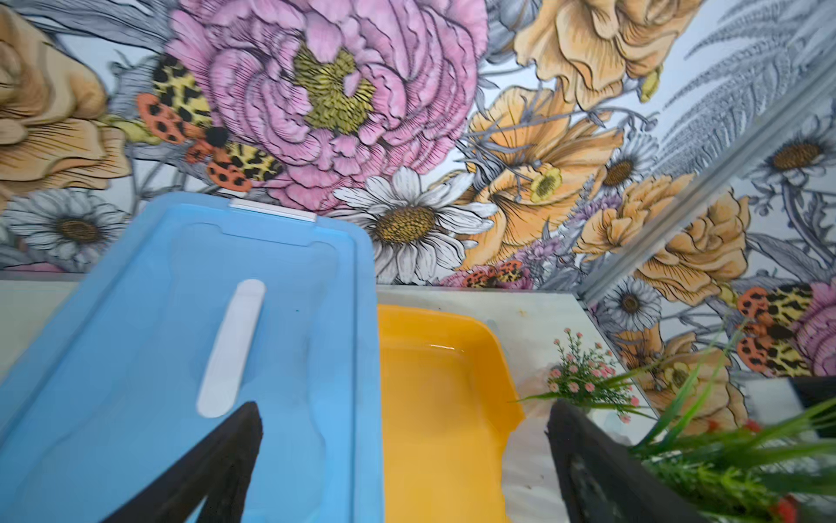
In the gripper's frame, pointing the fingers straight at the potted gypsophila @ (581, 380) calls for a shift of 24 centimeters right and 24 centimeters down.
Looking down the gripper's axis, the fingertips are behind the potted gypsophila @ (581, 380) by 22 centimeters.
